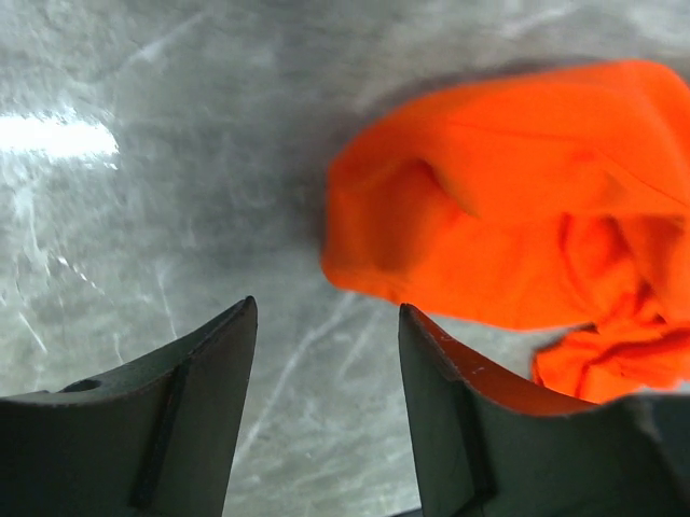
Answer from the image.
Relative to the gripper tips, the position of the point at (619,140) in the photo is higher.
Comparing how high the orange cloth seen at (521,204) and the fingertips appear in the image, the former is higher.
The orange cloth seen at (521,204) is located 0.076 m from the end effector's fingertips.
